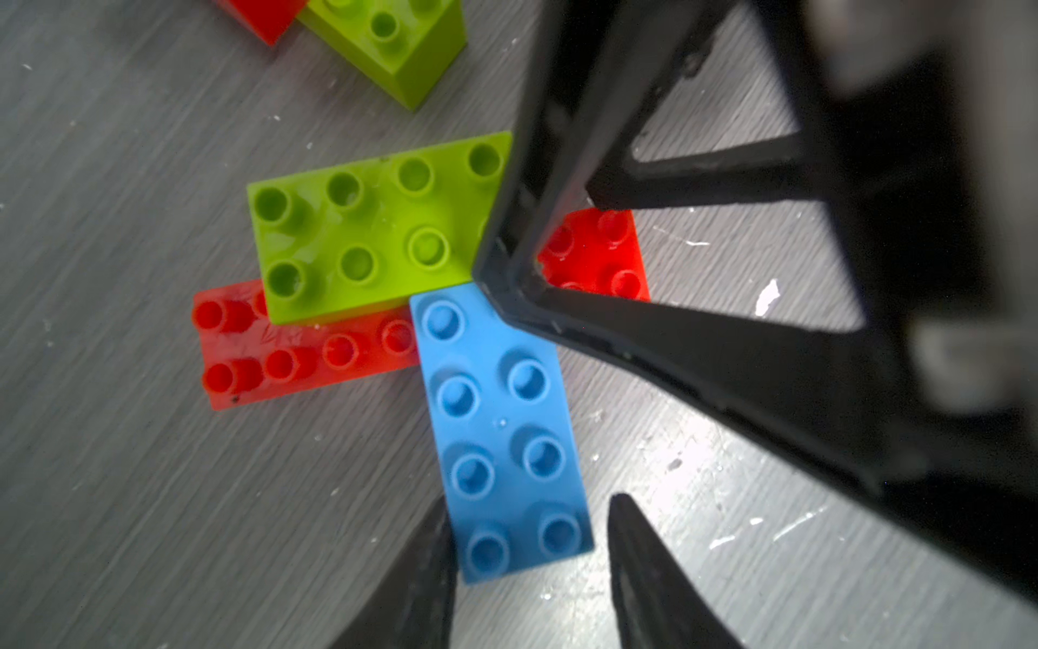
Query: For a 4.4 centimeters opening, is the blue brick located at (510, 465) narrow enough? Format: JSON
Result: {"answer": true}
